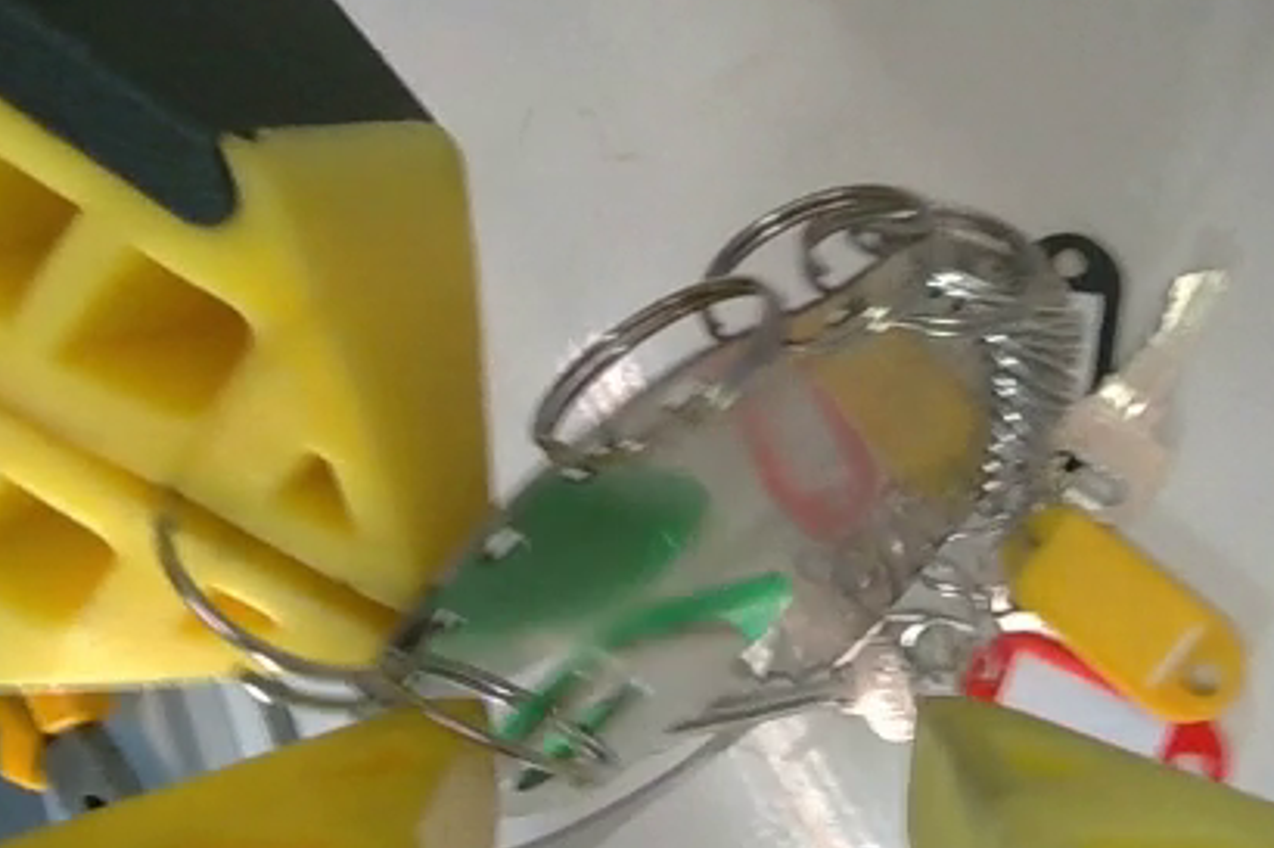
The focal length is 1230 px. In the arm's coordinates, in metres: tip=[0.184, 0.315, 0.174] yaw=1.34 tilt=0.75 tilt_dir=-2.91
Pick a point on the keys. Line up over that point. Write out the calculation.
Keys: at (1113, 597)
Spot straight below the gripper: (759, 738)
Error right in the image ≈ 0.020 m
Error up in the image ≈ 0.008 m
Image right, in the arm's axes = (cos(yaw), sin(yaw)) = (cos(1.34), sin(1.34)) = (0.229, 0.973)
Image up, in the arm's axes = (-sin(yaw), cos(yaw)) = (-0.973, 0.229)
Move = error right × image right + error up × image up = 0.020 × (0.229, 0.973) + 0.008 × (-0.973, 0.229) = (-0.003, 0.021) m
New position = tip + move = (0.184, 0.315) + (-0.003, 0.021) = (0.181, 0.336) m
Length of the move = √((-0.003)² + 0.021²) = 0.021 m
Lined up before the move (within 0.02 m)? 0.021 ≥ 0.02, so no
